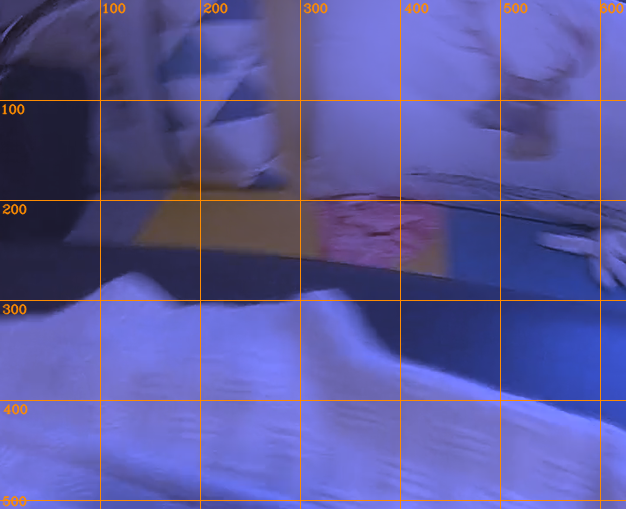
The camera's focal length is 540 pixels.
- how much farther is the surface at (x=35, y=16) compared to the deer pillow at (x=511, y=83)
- about 13.4 cm
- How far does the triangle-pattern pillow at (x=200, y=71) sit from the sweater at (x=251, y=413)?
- about 53.5 cm
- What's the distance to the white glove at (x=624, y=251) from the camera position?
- about 56.0 cm
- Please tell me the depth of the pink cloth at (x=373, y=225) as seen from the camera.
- about 61.8 cm
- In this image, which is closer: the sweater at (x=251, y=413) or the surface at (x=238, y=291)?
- the sweater at (x=251, y=413)
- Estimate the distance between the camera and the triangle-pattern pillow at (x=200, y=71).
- about 63.2 cm
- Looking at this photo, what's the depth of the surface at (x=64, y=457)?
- about 18.2 cm
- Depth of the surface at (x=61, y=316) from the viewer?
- about 24.8 cm
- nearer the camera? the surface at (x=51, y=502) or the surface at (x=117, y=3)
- the surface at (x=51, y=502)
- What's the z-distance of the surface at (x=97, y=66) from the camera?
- about 65.1 cm
